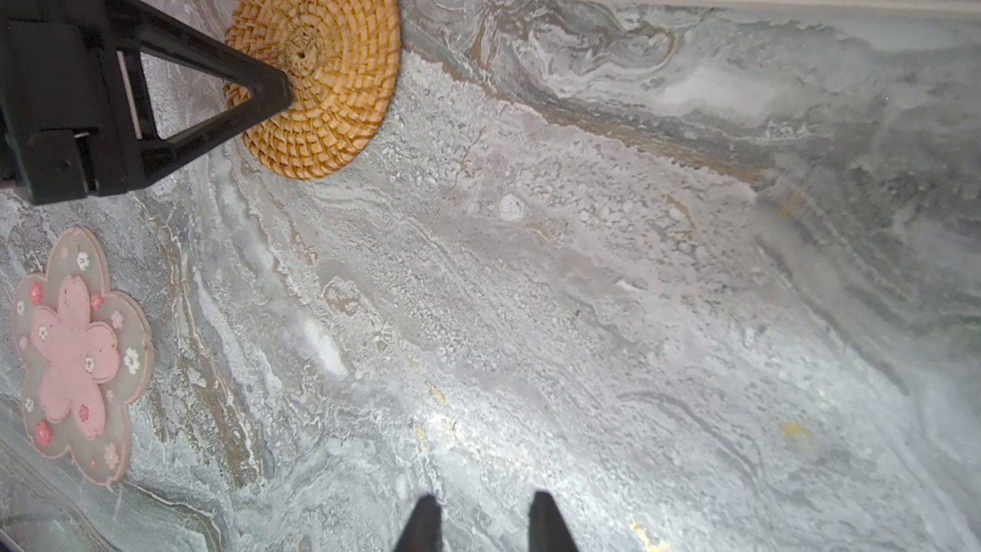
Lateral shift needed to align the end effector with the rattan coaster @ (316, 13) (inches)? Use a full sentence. Taken left-right from the claw, the rattan coaster @ (316, 13) is located 2.9 in left.
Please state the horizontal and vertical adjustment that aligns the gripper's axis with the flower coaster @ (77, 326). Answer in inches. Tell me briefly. Go 10.4 in left and 3.7 in down.
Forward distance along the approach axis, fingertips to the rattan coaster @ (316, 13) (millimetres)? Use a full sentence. The forward distance from the fingertips along the gripper's pointing direction to the rattan coaster @ (316, 13) is 182 mm.
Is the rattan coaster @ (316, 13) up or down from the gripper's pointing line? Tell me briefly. Shift up.
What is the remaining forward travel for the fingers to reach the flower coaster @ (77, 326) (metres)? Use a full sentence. Counting only the direction the gripper points, the flower coaster @ (77, 326) is ahead of the jaw tips by 0.199 m.
